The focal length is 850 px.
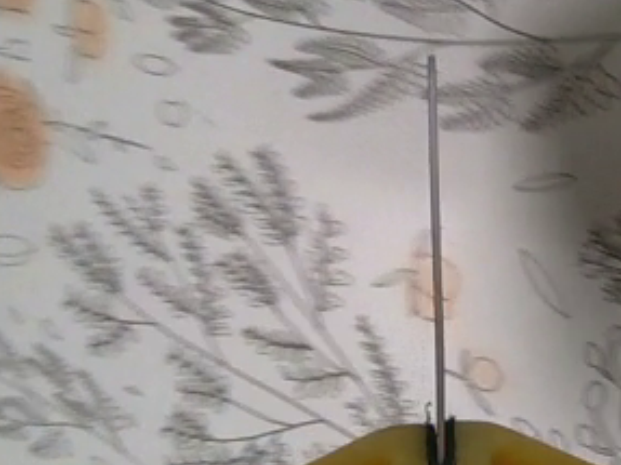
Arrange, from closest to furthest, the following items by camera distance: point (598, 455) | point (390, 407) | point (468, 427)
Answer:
point (468, 427) → point (598, 455) → point (390, 407)

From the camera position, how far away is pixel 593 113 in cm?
13.5

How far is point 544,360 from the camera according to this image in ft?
0.502

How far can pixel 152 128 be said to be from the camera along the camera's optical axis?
19.2cm

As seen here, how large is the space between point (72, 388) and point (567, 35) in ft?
0.520

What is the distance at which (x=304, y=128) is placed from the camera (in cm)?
16.9

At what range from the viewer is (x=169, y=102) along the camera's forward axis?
188 millimetres

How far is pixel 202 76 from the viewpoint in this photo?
181 millimetres

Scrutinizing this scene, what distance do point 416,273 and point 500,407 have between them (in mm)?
30

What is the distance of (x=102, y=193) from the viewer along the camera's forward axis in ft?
0.678

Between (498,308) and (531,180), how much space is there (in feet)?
0.084

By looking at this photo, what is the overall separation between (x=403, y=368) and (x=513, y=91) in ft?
0.200

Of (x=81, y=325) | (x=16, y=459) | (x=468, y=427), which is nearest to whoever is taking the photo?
(x=468, y=427)

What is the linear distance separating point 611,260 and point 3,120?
15.4 cm

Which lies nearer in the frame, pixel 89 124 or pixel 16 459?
pixel 89 124

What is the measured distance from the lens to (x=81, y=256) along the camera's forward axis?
0.217 meters

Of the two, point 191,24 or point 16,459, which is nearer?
point 191,24

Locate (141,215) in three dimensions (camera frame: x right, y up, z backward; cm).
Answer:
(-3.8, 0.4, -20.1)

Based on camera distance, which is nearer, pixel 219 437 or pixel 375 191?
pixel 375 191

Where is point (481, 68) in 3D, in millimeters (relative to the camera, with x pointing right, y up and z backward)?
(30, 29, -145)

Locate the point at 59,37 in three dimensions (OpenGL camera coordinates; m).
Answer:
(-0.058, 0.045, -0.202)

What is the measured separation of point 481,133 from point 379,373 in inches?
2.19

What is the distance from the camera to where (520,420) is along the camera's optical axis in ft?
0.522
